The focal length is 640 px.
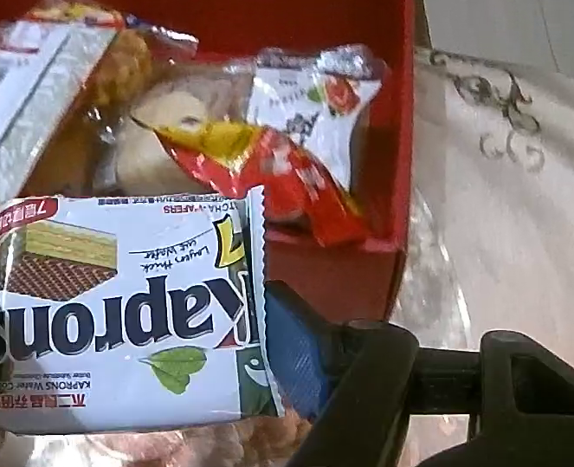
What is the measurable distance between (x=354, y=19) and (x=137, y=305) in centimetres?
28.0

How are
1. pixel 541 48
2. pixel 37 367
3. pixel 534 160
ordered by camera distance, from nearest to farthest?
1. pixel 37 367
2. pixel 534 160
3. pixel 541 48

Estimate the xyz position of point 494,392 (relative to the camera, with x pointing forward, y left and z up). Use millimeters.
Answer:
(80, -28, -21)

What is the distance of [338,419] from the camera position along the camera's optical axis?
76 mm

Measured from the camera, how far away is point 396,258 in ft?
0.772

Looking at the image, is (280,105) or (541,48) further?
(541,48)

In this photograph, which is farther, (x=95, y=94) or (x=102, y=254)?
(x=95, y=94)

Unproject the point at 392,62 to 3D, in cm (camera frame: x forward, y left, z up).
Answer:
(36.7, -6.4, 9.7)

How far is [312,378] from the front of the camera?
0.104 m

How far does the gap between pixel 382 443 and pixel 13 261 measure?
84mm

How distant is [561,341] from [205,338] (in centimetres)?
21.7

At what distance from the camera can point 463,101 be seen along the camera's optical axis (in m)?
0.370

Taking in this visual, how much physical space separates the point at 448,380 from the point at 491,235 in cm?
23.8

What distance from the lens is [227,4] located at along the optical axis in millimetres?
363

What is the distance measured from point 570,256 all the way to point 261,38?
0.717 feet

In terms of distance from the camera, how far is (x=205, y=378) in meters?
0.122

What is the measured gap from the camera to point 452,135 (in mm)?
356

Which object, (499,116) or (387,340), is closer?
(387,340)

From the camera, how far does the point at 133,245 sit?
4.98 inches

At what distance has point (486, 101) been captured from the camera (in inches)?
14.52

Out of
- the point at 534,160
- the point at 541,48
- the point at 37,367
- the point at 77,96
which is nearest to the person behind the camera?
the point at 37,367

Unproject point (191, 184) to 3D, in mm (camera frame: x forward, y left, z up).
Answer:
(290, 43, 22)
